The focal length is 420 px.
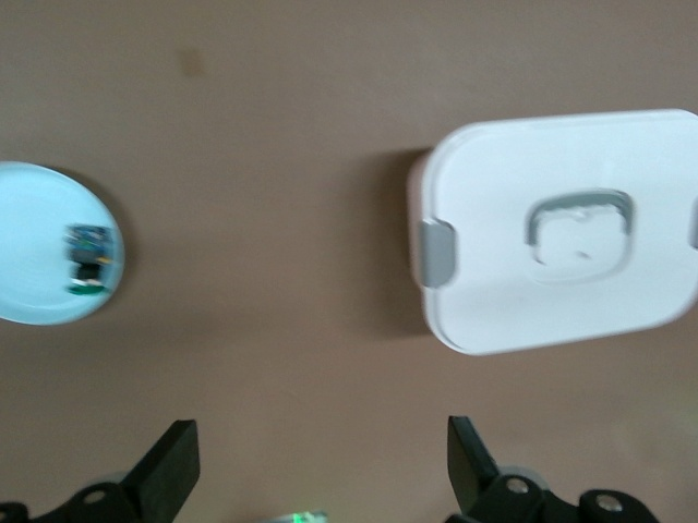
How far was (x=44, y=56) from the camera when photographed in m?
0.444

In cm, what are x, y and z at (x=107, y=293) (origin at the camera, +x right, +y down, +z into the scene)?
(-29.0, 3.2, 49.7)

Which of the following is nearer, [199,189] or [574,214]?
[574,214]

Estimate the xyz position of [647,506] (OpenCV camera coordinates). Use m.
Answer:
(0.539, 0.439, 0.768)

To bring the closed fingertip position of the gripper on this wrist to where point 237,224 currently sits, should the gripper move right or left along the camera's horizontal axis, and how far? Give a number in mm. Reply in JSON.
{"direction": "left", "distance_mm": 132}

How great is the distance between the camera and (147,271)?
518mm

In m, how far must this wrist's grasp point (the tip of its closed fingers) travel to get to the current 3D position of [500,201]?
0.314

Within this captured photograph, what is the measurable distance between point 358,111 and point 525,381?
472 millimetres

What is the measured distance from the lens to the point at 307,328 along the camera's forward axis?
0.572 meters

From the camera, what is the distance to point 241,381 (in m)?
0.575

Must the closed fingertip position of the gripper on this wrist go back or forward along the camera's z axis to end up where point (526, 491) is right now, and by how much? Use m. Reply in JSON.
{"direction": "back", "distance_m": 0.064}

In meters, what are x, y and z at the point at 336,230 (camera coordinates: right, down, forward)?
(-0.021, -0.046, 0.544)

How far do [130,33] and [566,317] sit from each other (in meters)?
0.563

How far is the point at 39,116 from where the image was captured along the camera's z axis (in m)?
0.457

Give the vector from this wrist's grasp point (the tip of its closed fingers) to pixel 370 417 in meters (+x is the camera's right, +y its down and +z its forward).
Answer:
(0.037, 0.162, 0.459)

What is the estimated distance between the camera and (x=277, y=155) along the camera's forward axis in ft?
1.668

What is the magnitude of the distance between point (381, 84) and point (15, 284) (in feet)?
1.624

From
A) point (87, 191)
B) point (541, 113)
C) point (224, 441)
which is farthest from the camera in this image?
point (224, 441)

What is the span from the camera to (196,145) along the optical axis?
0.491 meters

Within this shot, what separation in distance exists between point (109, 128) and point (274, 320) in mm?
298

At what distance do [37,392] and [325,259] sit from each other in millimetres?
403

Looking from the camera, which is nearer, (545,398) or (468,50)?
(468,50)

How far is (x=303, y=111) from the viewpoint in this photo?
0.501 metres

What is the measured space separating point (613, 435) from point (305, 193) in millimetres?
654

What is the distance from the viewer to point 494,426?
0.665 meters

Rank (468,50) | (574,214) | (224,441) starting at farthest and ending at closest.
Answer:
(224,441), (468,50), (574,214)
